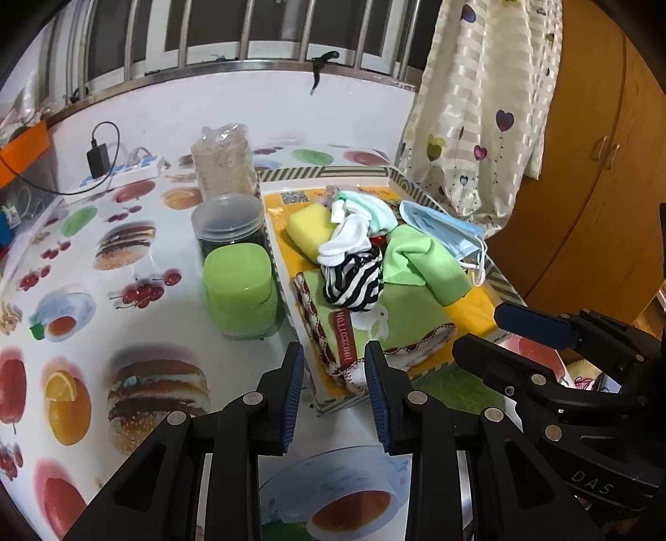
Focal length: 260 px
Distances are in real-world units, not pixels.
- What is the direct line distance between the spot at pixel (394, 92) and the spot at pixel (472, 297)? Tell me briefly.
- 60.6 cm or so.
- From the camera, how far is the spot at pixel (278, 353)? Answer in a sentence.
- Its depth is about 19.0 cm.
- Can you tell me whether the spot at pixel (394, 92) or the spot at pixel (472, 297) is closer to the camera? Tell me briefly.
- The spot at pixel (472, 297), it seems.
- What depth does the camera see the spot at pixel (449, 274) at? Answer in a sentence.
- I'd estimate 20.1 cm.
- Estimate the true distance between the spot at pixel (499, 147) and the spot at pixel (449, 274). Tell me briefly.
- Estimated: 62.5 cm.
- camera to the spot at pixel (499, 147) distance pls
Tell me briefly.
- Estimated at 53.3 cm.
